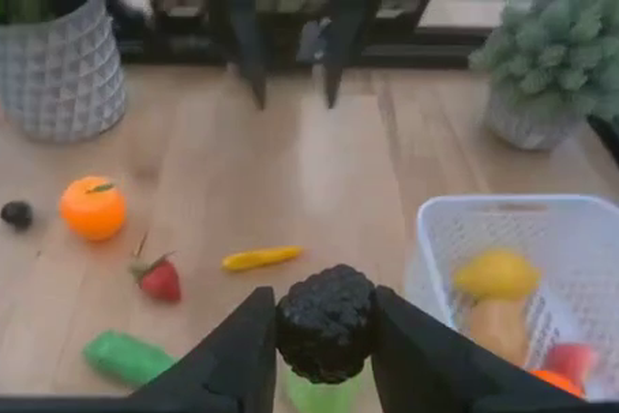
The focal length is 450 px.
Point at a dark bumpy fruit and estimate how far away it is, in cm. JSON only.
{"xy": [323, 308], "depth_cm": 9.7}
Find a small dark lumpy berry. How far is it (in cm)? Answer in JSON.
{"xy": [15, 210], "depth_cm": 38.8}
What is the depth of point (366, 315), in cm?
9.8
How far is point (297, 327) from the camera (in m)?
0.094
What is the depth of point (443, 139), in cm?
48.6
